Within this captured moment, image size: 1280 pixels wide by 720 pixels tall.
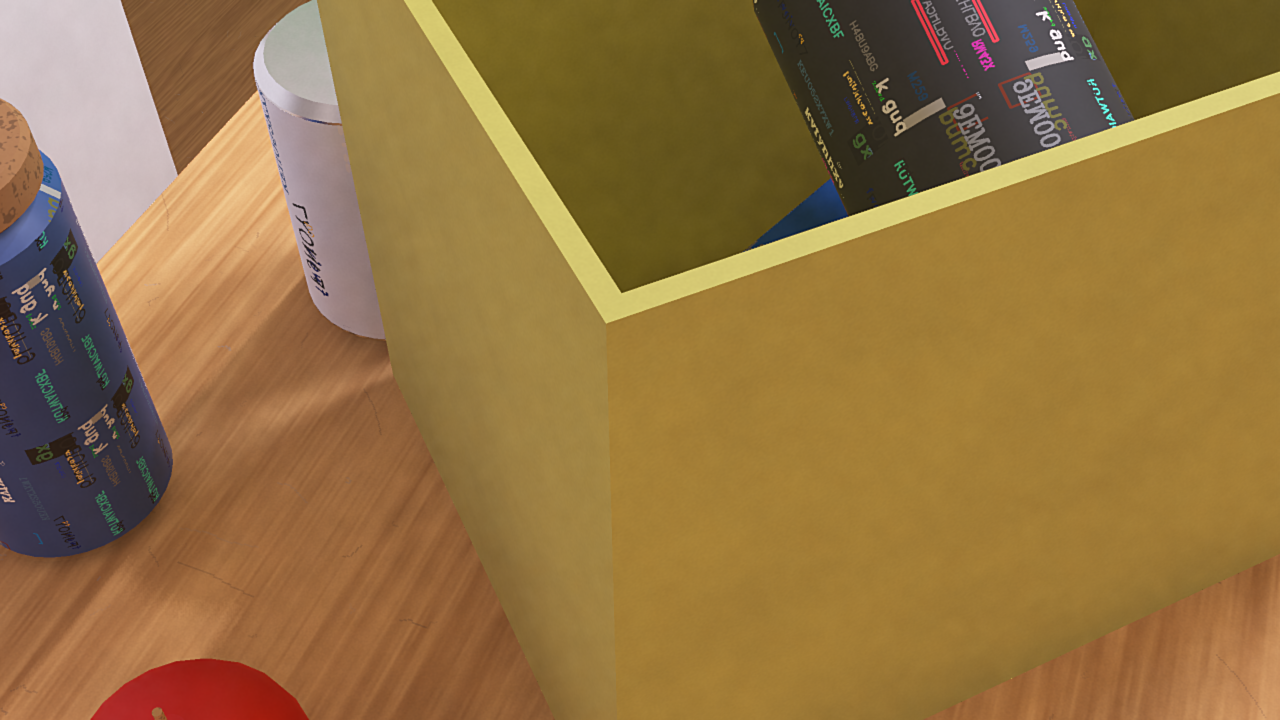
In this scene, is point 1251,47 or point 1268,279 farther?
point 1251,47

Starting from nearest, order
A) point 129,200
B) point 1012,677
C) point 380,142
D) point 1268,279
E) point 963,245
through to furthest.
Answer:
point 963,245, point 1268,279, point 380,142, point 1012,677, point 129,200

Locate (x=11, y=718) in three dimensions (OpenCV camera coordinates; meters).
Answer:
(-0.189, 0.108, 0.417)

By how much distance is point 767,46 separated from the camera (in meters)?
0.470

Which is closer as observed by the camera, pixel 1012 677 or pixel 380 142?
pixel 380 142

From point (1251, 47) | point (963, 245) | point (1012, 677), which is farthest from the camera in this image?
point (1251, 47)

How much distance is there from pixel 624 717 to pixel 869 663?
0.077 meters

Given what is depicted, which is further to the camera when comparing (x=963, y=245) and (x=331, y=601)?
(x=331, y=601)

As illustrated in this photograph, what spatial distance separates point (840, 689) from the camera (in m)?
0.372

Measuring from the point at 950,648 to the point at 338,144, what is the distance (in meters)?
0.244

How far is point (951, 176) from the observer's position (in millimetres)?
325

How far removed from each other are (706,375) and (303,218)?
274 millimetres

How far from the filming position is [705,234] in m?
0.523

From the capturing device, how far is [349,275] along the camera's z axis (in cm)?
49.1

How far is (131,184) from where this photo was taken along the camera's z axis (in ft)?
3.629

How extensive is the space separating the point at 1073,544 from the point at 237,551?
0.866ft

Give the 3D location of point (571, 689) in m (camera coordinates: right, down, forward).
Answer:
(-0.018, 0.088, 0.371)

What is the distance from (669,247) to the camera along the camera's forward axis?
519mm

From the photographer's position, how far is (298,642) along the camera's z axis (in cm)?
43.4

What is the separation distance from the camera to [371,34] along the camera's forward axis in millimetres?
330

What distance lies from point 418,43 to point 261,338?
0.261 metres

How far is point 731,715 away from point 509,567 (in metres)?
0.084

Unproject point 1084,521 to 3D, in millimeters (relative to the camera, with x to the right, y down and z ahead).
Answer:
(118, 43, 366)
